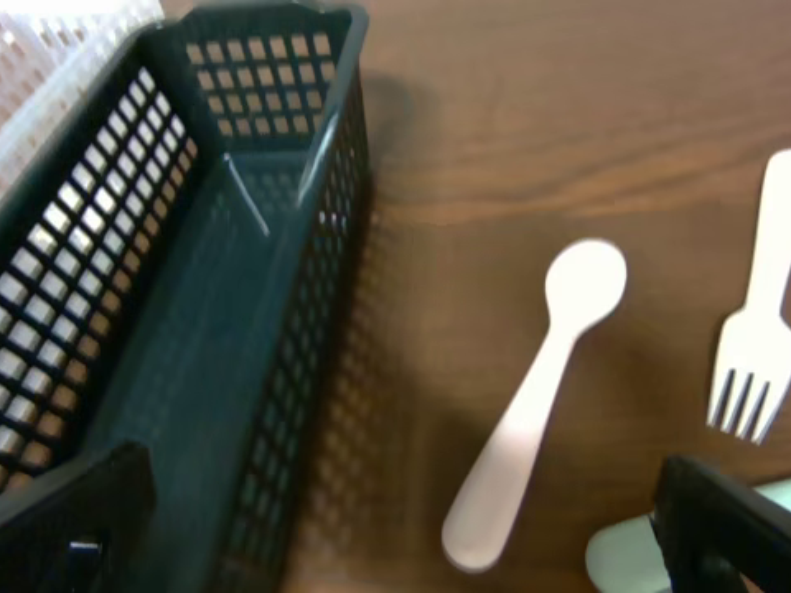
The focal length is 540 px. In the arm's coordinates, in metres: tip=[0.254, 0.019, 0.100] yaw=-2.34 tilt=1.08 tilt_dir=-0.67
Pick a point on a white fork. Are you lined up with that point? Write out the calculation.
White fork: at (757, 356)
Where the gripper would land if lowered vertically: (458, 589)
Gap right in the picture ≈ 0.124 m
Gap up in the picture ≈ 0.079 m
Picture right, in the arm's axes = (cos(yaw), sin(yaw)) = (cos(-2.34), sin(-2.34)) = (-0.696, -0.718)
Picture up, in the arm's axes = (-sin(yaw), cos(yaw)) = (0.718, -0.696)
Move = gap right × picture right + gap up × picture up = 0.124 × (-0.696, -0.718) + 0.079 × (0.718, -0.696) = (-0.030, -0.144) m
Target = tip + move = (0.254, 0.019) + (-0.030, -0.144) = (0.224, -0.125) m
Length of the move = √((-0.030)² + (-0.144)²) = 0.147 m
Lined up (within 0.02 m)? 0.147 ≥ 0.02, so no
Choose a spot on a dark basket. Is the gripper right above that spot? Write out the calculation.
Dark basket: at (124, 323)
Where the gripper would land if lowered vertically: (458, 589)
Gap right in the picture ≈ -0.155 m
Gap up in the picture ≈ 0.116 m
Picture right, in the arm's axes = (cos(yaw), sin(yaw)) = (cos(-2.34), sin(-2.34)) = (-0.696, -0.718)
Picture up, in the arm's axes = (-sin(yaw), cos(yaw)) = (0.718, -0.696)
Move = gap right × picture right + gap up × picture up = -0.155 × (-0.696, -0.718) + 0.116 × (0.718, -0.696) = (0.191, 0.031) m
Target = tip + move = (0.254, 0.019) + (0.191, 0.031) = (0.445, 0.050) m
Length of the move = √(0.191² + 0.031²) = 0.193 m
Lined up (within 0.02 m)? 0.193 ≥ 0.02, so no
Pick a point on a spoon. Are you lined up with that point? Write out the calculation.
Spoon: at (589, 269)
Where the gripper would land if lowered vertically: (458, 589)
Gap right in the picture ≈ 0.069 m
Gap up in the picture ≈ 0.131 m
Picture right, in the arm's axes = (cos(yaw), sin(yaw)) = (cos(-2.34), sin(-2.34)) = (-0.696, -0.718)
Picture up, in the arm's axes = (-sin(yaw), cos(yaw)) = (0.718, -0.696)
Move = gap right × picture right + gap up × picture up = 0.069 × (-0.696, -0.718) + 0.131 × (0.718, -0.696) = (0.046, -0.141) m
Target = tip + move = (0.254, 0.019) + (0.046, -0.141) = (0.300, -0.122) m
Length of the move = √(0.046² + (-0.141)²) = 0.148 m
Lined up (within 0.02 m)? 0.148 ≥ 0.02, so no
